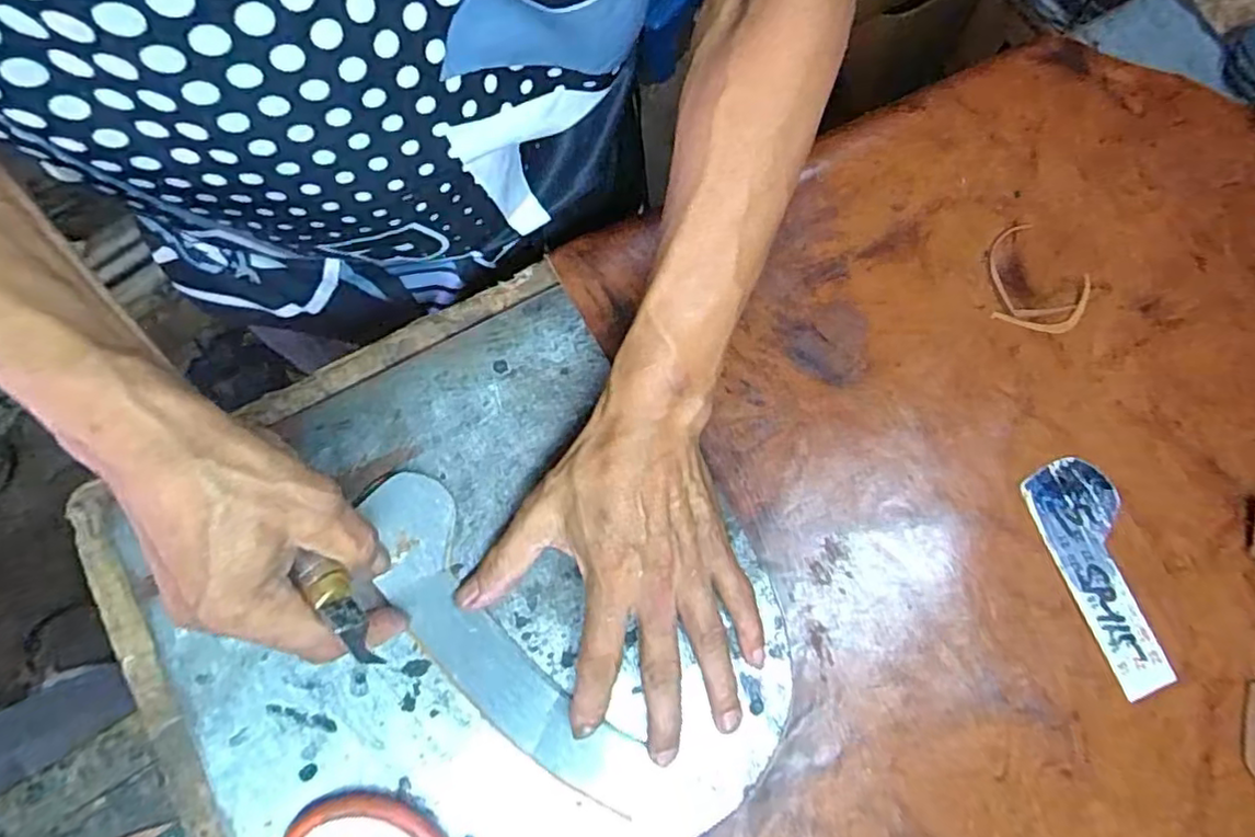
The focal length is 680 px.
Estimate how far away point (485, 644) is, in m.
0.340
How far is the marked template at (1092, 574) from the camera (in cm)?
37.9
